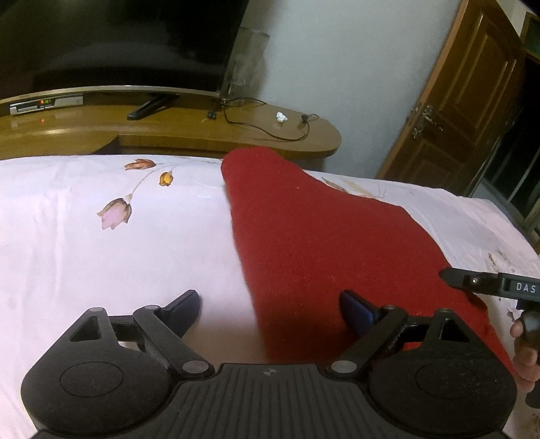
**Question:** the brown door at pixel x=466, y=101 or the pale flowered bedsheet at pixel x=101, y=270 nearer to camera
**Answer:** pale flowered bedsheet

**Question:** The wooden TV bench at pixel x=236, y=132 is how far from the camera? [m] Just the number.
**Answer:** 0.602

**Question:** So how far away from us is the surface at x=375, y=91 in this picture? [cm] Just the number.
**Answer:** 95.4

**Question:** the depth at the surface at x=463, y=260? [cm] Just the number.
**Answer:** 33.5

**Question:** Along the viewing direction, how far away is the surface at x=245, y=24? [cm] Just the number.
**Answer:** 63.7

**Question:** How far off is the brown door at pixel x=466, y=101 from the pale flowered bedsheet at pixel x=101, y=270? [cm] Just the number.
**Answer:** 165.1

